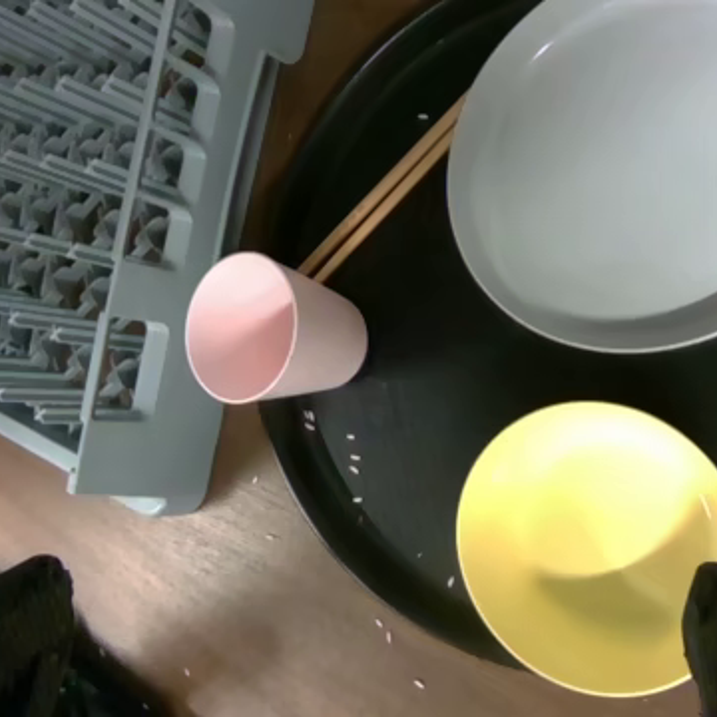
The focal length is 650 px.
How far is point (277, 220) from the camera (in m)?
0.422
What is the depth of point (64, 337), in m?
0.516
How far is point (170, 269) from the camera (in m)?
0.400
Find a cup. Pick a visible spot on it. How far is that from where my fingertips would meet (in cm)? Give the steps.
Where the fingertips would meet: at (373, 593), depth ≈ 9.5 cm
Cup: at (275, 329), depth ≈ 35.9 cm
Forward = object depth − fingertip depth = 35.9 − 9.5 = 26.4 cm
Right of the fingertips ≈ -5.5 cm
Down from the fingertips ≈ -5.0 cm
Total distance = √(forward² + right² + down²) = √(26.4² + (-5.5)² + (-5.0)²) = 27.4 cm
